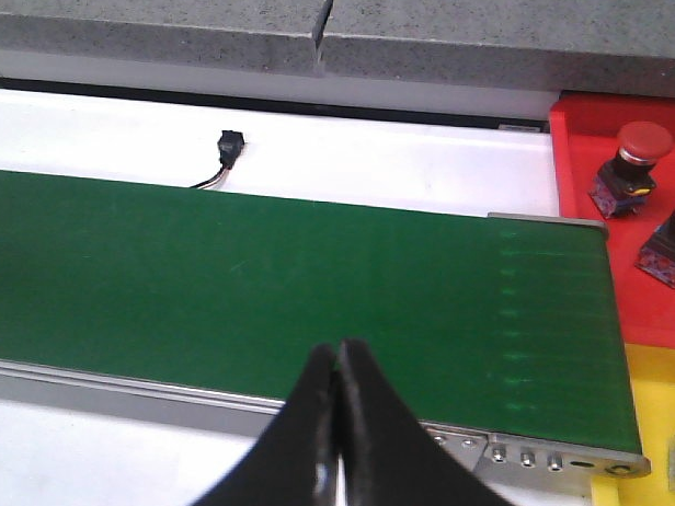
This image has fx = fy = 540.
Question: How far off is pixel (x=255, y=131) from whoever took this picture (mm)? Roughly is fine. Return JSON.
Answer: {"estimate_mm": 536}

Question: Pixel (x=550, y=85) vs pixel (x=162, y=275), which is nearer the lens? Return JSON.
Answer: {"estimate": "pixel (x=162, y=275)"}

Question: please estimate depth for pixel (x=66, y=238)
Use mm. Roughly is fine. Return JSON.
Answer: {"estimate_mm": 375}

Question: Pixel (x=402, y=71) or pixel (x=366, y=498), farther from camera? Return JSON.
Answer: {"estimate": "pixel (x=402, y=71)"}

